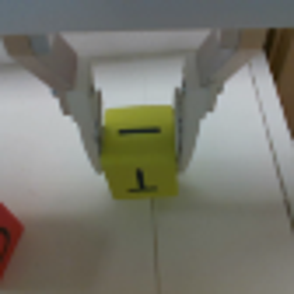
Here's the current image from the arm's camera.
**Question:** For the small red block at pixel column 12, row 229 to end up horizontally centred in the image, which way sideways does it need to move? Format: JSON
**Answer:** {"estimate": "right"}

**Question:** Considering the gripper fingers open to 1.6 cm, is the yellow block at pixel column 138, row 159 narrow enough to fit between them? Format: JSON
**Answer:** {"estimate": false}

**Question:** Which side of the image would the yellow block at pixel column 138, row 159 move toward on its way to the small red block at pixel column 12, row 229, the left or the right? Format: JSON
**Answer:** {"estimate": "left"}

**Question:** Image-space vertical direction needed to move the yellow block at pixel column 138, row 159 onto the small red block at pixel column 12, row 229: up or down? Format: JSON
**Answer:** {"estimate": "down"}

